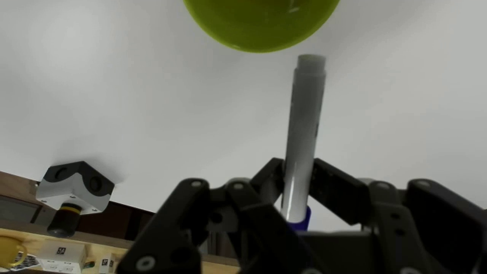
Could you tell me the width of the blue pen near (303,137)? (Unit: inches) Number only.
0.6
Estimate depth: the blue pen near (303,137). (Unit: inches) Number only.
5.6
